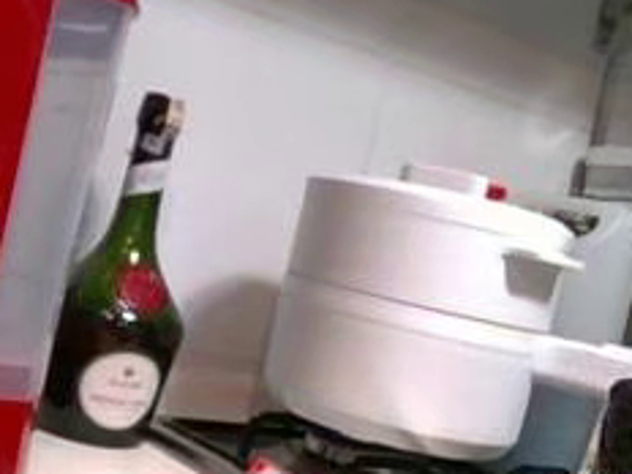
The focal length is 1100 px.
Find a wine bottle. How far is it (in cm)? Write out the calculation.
Position in the image: (118, 330)
Edges: (95, 441), (171, 98)
Span in the image = √((171 - 95)² + (441 - 98)²) = 351 px
Real span ≈ 23.5 cm
Distance from the camera = focal length × real span / span in the image = 1100 × 23.5 / 351 = 73.6 cm
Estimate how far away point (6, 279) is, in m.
0.555
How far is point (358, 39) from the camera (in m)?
0.933
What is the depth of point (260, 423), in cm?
77.2
